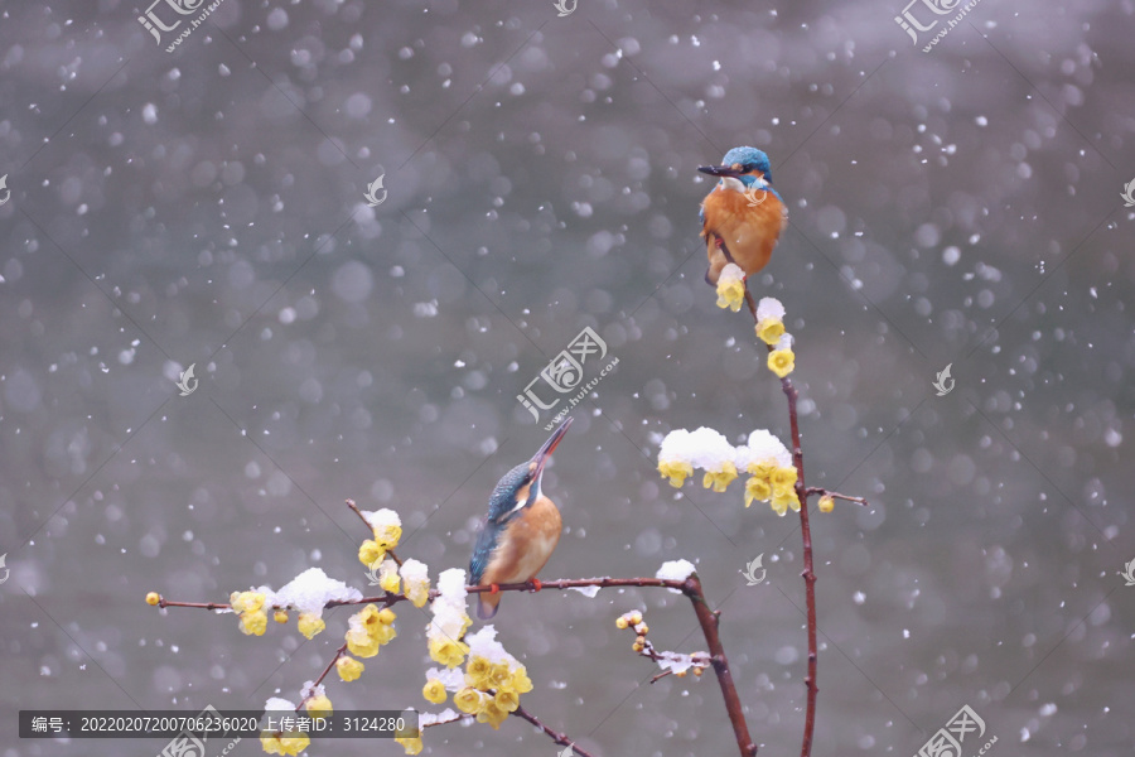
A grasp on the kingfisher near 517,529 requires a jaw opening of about 6 centimetres.
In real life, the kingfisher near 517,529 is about 16 centimetres long.
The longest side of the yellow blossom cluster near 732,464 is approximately 9 centimetres.
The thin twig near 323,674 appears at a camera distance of 85 centimetres.
